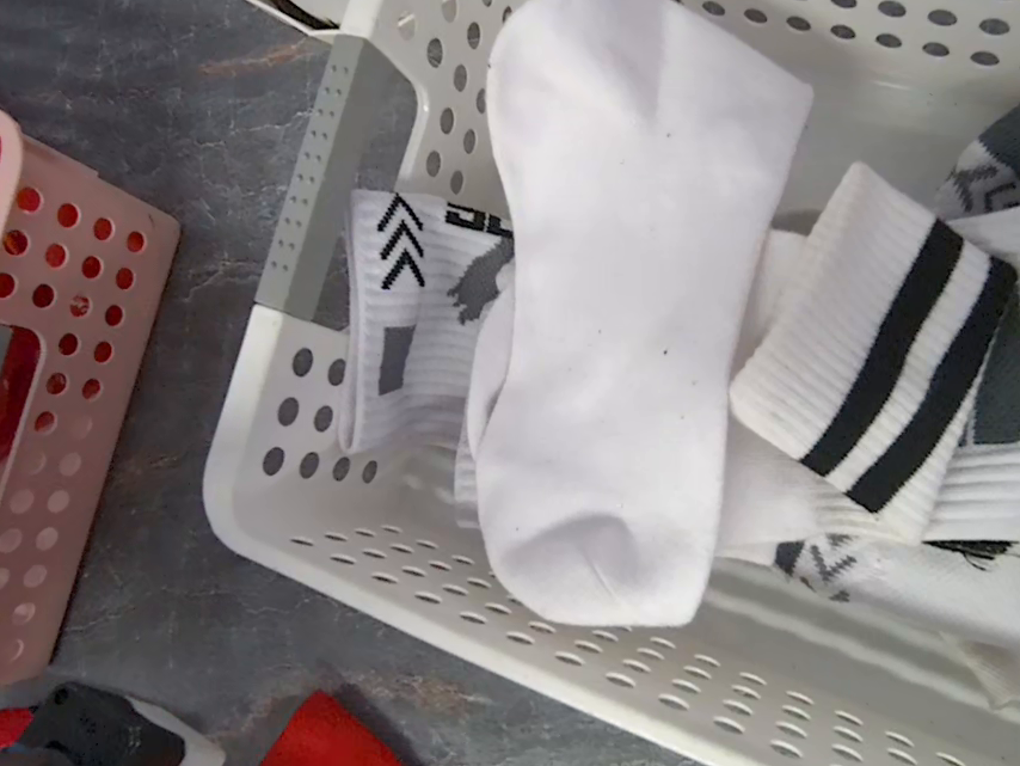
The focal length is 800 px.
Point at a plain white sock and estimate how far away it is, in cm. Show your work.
Pixel: (640, 115)
Edge pixels: (537, 611), (667, 1)
Size in the image = sqrt((667 - 537)^2 + (611 - 1)^2) = 624 px
Real size ≈ 16.0 cm
Depth = focal length * real size / size in the image = 800 * 16.0 / 624 = 20.5 cm
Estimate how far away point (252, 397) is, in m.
0.23
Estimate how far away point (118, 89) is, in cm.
36.3
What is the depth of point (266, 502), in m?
0.24
